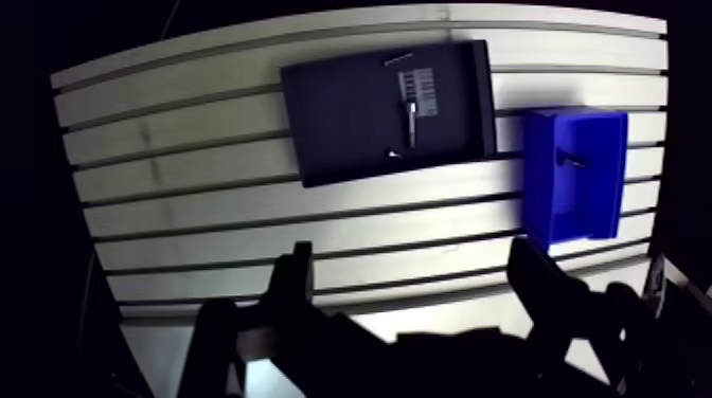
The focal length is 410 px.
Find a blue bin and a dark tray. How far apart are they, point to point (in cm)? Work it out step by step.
Blue bin: at (574, 137), depth ≈ 43.1 cm
Dark tray: at (346, 91), depth ≈ 40.7 cm
Gap in the image plane ≈ 28.0 cm
Depth gap = 43.1 - 40.7 = 2.4 cm
Distance = √(gap in the image plane² + depth gap²) = √(28.0² + 2.4²) = 28.1 cm
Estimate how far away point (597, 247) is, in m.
0.489
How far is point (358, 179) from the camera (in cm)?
41.3
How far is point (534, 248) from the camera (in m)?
0.150
